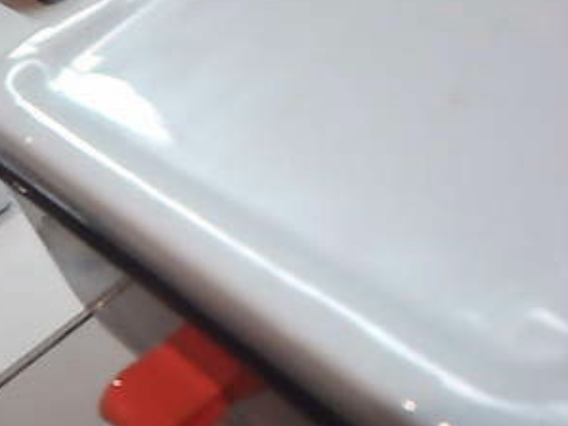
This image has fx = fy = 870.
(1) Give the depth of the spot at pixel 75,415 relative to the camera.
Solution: Somewhere near 0.299 m.
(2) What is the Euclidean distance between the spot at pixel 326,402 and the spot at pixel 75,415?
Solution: About 0.222 m, straight-line.
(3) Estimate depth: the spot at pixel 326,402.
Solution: Looks like 0.098 m.
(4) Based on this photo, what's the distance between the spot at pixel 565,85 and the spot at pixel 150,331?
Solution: About 0.075 m, straight-line.
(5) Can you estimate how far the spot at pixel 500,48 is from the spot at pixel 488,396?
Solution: Best guess: 0.058 m.
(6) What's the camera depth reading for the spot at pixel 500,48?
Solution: About 0.126 m from the camera.
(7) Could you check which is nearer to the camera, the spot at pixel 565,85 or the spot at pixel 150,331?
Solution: It's the spot at pixel 565,85.
